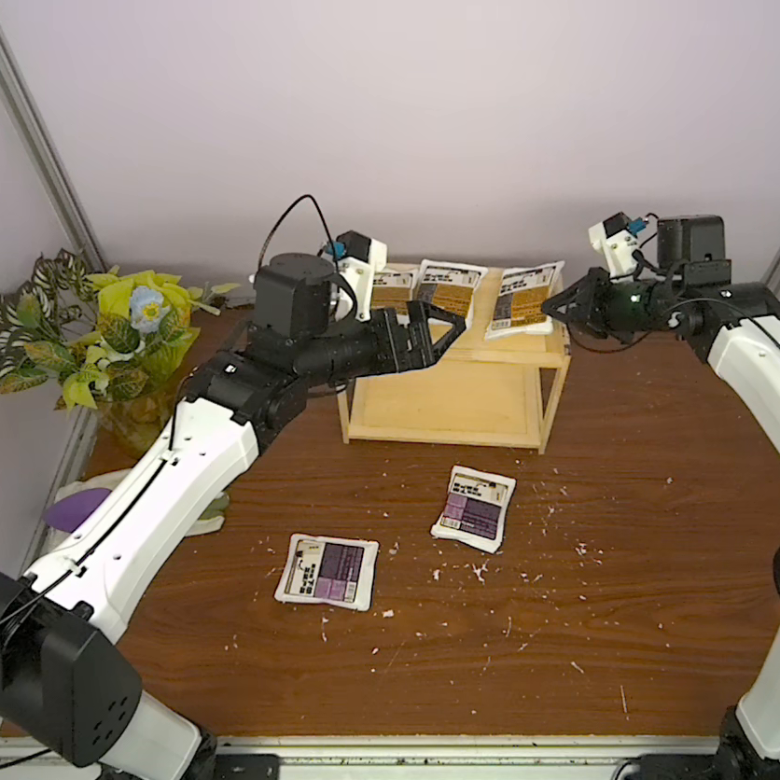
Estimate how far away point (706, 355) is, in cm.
63.9
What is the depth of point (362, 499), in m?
0.999
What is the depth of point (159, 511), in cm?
47.6
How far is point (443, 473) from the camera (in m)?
1.019
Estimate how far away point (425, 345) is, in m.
0.651
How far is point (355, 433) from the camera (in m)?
1.042
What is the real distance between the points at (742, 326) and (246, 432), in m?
0.444
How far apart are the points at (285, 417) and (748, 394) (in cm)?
40.6
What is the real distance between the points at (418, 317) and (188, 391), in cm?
22.7
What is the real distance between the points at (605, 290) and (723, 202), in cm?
47.8
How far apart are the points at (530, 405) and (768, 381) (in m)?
0.512
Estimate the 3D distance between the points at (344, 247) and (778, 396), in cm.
41.4
